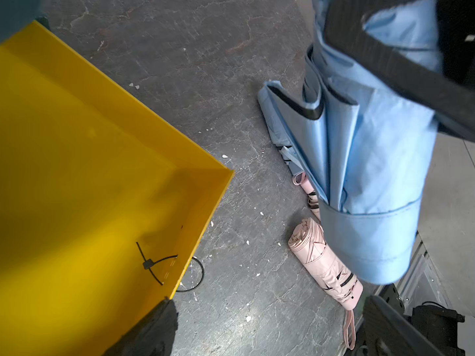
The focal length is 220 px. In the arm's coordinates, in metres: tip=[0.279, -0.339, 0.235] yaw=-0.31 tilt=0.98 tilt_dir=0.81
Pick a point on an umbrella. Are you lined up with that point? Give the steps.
Umbrella: at (375, 177)
Where the gripper would land if lowered vertically: (171, 291)
Error right in the image ≈ 0.035 m
Error up in the image ≈ 0.055 m
Image right, in the arm's axes = (cos(yaw), sin(yaw)) = (cos(-0.31), sin(-0.31)) = (0.952, -0.305)
Image up, in the arm's axes = (-sin(yaw), cos(yaw)) = (0.305, 0.952)
Move = error right * image right + error up * image up = 0.035 * (0.952, -0.305) + 0.055 * (0.305, 0.952) = (0.050, 0.042) m
Target = tip + move = (0.279, -0.339) + (0.050, 0.042) = (0.329, -0.297) m
Length of the move = sqrt(0.050^2 + 0.042^2) = 0.065 m
Lined up (within 0.02 m)? 0.065 >= 0.02, so no
